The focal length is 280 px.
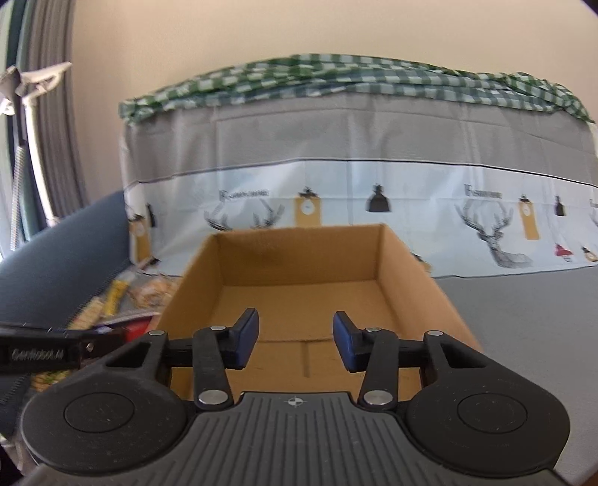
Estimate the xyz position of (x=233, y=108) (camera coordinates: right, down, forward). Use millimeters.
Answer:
(-155, -349, 611)

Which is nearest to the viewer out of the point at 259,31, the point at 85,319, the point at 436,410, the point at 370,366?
the point at 436,410

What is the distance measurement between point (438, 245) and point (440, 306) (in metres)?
0.39

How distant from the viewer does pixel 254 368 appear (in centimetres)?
31.9

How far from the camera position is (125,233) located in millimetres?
561

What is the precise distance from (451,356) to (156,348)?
0.10 m

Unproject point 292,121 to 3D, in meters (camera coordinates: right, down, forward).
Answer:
(-0.010, -0.306, 0.613)

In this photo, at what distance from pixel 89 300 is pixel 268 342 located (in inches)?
14.69

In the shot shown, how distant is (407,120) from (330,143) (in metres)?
0.21

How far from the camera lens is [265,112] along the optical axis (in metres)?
0.61

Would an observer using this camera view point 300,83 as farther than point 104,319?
Yes

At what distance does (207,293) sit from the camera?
15.40 inches

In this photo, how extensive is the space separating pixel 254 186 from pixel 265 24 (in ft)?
1.78

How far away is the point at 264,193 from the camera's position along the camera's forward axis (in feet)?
2.10

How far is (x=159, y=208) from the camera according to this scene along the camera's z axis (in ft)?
2.18

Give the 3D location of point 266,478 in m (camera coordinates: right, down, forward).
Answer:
(-0.005, 0.038, 0.035)

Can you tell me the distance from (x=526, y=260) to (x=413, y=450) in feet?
2.36

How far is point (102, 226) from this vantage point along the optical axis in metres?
0.50

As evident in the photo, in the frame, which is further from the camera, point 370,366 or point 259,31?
point 259,31

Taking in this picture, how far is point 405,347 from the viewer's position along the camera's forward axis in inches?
3.37

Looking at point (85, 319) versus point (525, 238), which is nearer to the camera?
point (85, 319)

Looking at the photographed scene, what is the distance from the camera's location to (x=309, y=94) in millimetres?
591

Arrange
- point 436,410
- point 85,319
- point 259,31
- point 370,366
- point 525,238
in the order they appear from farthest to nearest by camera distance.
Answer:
1. point 259,31
2. point 525,238
3. point 85,319
4. point 370,366
5. point 436,410
